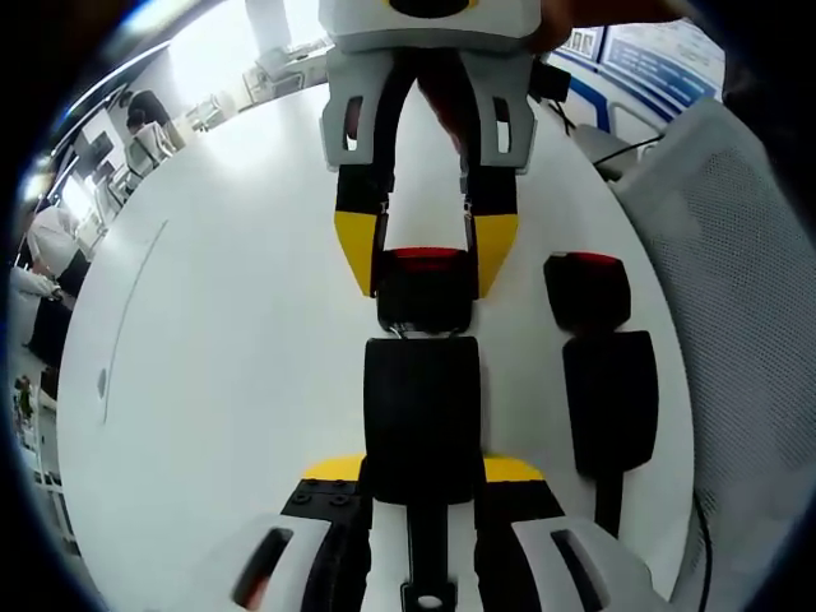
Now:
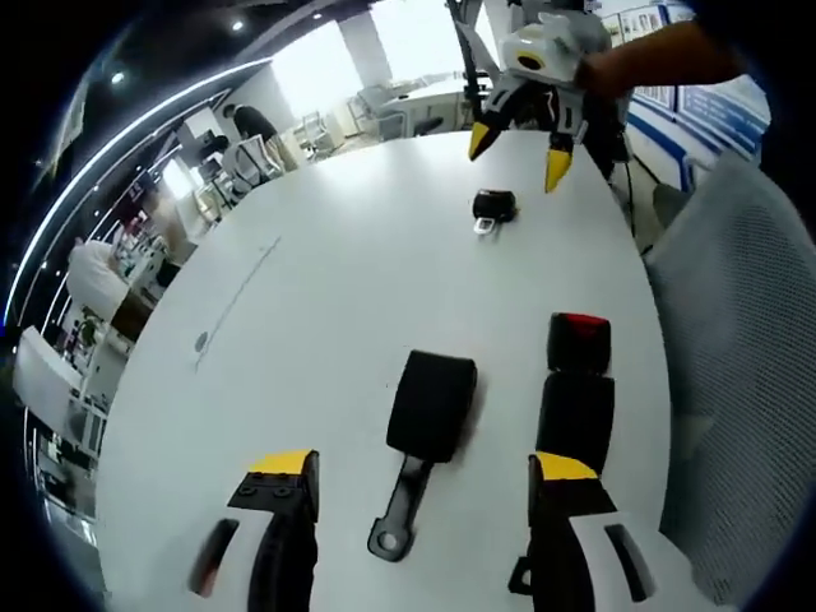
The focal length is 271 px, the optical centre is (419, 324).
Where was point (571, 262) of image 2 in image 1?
[542, 192]
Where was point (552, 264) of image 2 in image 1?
hidden
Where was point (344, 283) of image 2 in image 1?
[245, 258]
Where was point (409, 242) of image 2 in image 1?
[325, 188]
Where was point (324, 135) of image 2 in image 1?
[217, 113]
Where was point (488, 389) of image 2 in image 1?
[489, 371]
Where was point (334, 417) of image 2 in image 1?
[279, 461]
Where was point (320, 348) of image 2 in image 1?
[230, 359]
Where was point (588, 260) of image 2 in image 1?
[559, 191]
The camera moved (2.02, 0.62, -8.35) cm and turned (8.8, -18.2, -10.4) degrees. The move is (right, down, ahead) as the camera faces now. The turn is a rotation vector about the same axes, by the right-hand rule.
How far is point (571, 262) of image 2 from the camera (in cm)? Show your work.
In image 1: (542, 192)
Lens distortion: too large to triangulate
Depth ≈ 25.0 cm
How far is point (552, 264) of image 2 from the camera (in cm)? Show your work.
In image 1: hidden, so can't triangulate
Depth ≈ 25.4 cm
